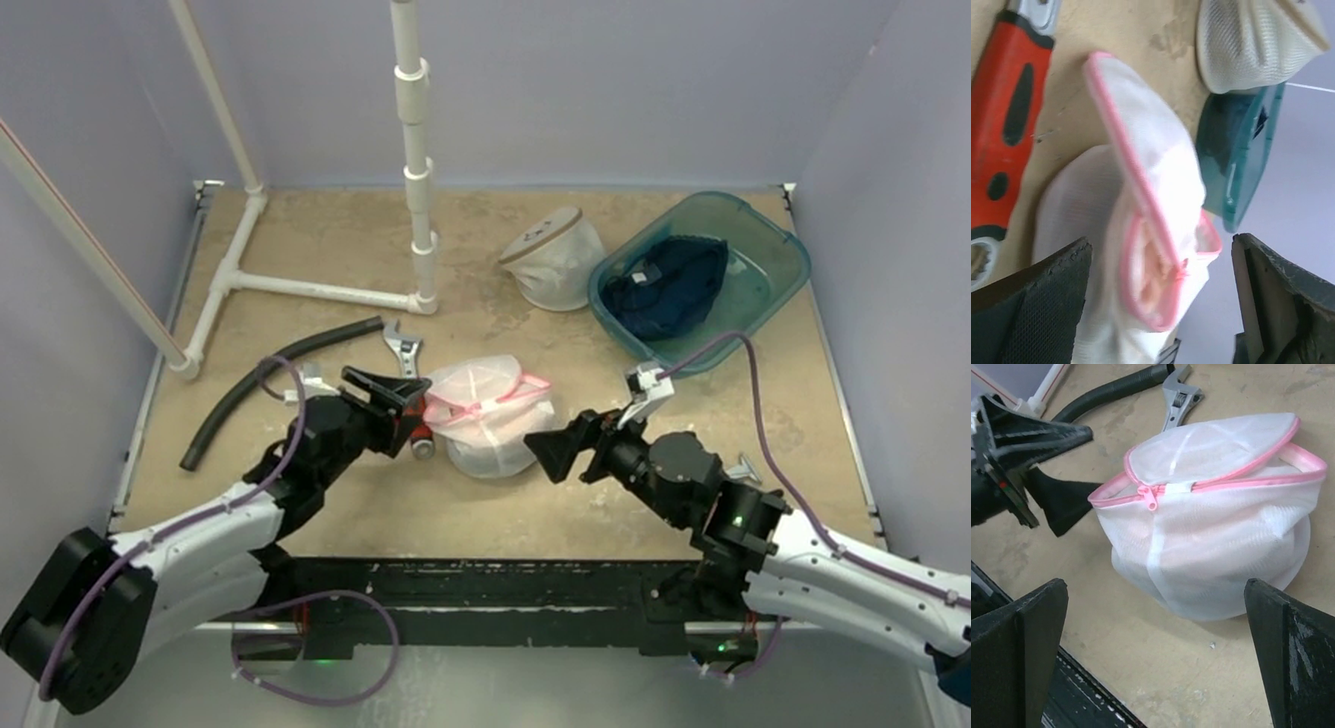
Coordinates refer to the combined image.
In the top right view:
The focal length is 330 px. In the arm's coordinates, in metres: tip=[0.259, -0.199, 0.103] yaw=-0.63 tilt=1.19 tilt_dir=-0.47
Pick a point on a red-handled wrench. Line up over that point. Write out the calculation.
Red-handled wrench: at (988, 151)
Spot straight below the gripper: (1021, 193)
Offset right in the picture ≈ -0.009 m
Offset up in the picture ≈ 0.032 m
Picture right, in the arm's axes = (cos(yaw), sin(yaw)) = (cos(-0.63), sin(-0.63)) = (0.808, -0.589)
Picture up, in the arm's axes = (-sin(yaw), cos(yaw)) = (0.589, 0.808)
Move = offset right × picture right + offset up × picture up = -0.009 × (0.808, -0.589) + 0.032 × (0.589, 0.808) = (0.012, 0.031) m
New position = tip + move = (0.259, -0.199) + (0.012, 0.031) = (0.271, -0.168) m
Length of the move = √(0.012² + 0.031²) = 0.033 m
Already lined up (within 0.02 m)? 0.033 ≥ 0.02, so no
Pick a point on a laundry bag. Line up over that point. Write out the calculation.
Laundry bag: at (1154, 174)
Spot straight below the gripper: (1021, 193)
Offset right in the picture ≈ 0.034 m
Offset up in the picture ≈ 0.006 m
Picture right, in the arm's axes = (cos(yaw), sin(yaw)) = (cos(-0.63), sin(-0.63)) = (0.808, -0.589)
Picture up, in the arm's axes = (-sin(yaw), cos(yaw)) = (0.589, 0.808)
Move = offset right × picture right + offset up × picture up = 0.034 × (0.808, -0.589) + 0.006 × (0.589, 0.808) = (0.031, -0.015) m
New position = tip + move = (0.259, -0.199) + (0.031, -0.015) = (0.290, -0.214) m
Length of the move = √(0.031² + (-0.015)²) = 0.034 m
Already lined up (within 0.02 m)? 0.034 ≥ 0.02, so no
